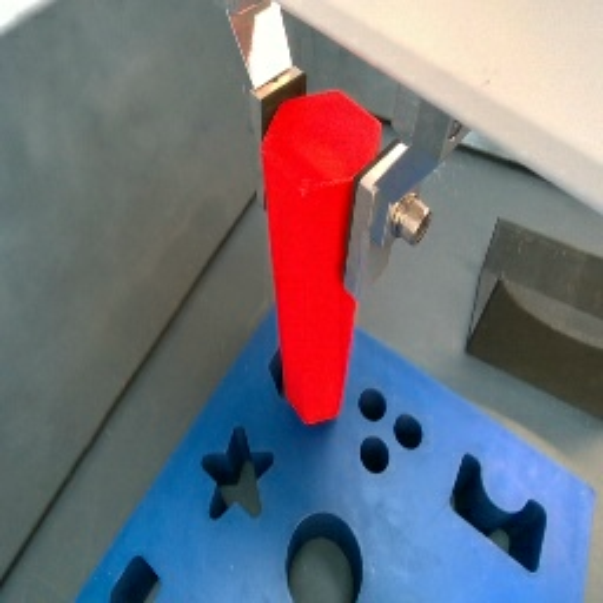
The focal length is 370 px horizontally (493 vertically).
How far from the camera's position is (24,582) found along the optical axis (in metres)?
0.249

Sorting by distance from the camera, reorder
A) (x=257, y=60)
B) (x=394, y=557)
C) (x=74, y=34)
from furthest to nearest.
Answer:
(x=74, y=34) → (x=394, y=557) → (x=257, y=60)

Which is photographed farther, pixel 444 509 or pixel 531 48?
pixel 444 509

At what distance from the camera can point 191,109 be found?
376mm

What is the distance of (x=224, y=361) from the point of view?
1.077ft

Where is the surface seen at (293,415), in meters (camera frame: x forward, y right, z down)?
(0.249, -0.001, 0.057)

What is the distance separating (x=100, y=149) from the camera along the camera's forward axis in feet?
1.025

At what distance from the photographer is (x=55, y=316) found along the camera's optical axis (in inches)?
11.00

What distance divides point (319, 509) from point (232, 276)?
206 mm

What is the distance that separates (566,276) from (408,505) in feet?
0.804

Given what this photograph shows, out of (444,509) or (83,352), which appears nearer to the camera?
(444,509)

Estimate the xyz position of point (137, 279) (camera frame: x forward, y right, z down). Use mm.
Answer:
(324, -138, -16)

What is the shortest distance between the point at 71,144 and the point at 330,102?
26.1 centimetres

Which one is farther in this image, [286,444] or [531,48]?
[286,444]

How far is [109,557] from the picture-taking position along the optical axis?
210 mm

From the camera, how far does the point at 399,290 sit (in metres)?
0.362

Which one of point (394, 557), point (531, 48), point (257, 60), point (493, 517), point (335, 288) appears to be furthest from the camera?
point (493, 517)

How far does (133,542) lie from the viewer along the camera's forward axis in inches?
8.41

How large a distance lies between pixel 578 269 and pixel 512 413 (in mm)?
127

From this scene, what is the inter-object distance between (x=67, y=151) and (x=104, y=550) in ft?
0.758

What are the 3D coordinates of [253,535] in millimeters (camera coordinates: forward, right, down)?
(214, -24, 102)

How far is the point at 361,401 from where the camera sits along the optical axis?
26.3cm

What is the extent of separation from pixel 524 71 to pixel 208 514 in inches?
8.70
